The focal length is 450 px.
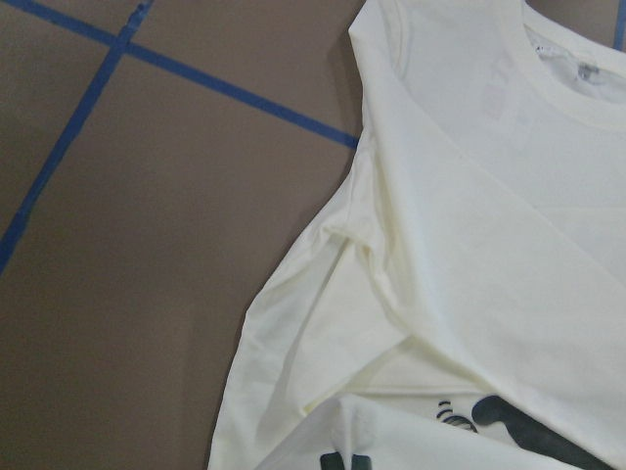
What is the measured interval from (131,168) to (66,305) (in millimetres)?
98

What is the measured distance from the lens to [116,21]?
1.113 feet

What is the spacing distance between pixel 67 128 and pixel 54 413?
0.601 feet

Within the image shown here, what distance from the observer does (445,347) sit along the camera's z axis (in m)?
0.32

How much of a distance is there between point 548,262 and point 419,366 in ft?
0.45

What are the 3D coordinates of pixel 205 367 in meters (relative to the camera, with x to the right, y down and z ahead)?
(-0.069, 0.083, 0.291)

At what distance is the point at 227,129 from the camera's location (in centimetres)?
33.3

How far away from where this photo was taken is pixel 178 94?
1.093ft

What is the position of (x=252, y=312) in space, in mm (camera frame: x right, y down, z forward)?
(-40, 50, 301)

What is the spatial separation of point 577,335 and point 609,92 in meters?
0.23

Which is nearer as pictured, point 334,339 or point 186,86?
point 334,339

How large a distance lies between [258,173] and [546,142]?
24.5cm

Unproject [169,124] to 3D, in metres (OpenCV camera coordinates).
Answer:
(-0.103, -0.081, 0.325)

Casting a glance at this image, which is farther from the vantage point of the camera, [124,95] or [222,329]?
[124,95]

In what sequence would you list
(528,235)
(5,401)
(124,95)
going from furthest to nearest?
(528,235)
(124,95)
(5,401)

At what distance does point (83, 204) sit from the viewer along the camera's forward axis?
29.8 cm

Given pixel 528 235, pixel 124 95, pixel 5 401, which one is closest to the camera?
pixel 5 401

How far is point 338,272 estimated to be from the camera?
31.7 centimetres

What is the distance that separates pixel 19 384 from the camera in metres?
0.27

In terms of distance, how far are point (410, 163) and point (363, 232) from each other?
0.222 feet

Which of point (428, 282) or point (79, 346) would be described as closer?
point (79, 346)

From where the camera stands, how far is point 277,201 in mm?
328

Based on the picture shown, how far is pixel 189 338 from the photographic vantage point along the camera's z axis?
0.29m
